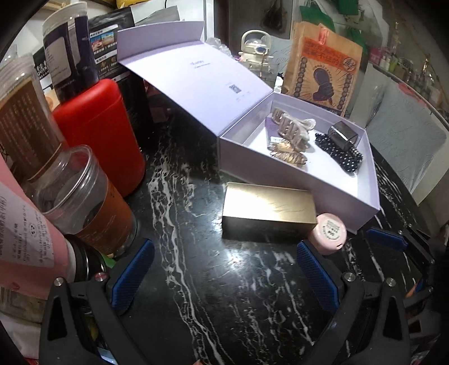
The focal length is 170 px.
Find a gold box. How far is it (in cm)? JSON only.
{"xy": [268, 203], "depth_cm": 16.7}
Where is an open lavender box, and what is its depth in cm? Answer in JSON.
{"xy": [295, 180], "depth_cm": 18.1}
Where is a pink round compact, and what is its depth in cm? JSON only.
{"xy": [328, 232], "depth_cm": 16.0}
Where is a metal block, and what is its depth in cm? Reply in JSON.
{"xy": [341, 146], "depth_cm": 23.6}
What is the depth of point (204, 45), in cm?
27.4
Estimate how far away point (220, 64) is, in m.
0.261
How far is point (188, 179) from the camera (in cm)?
23.3
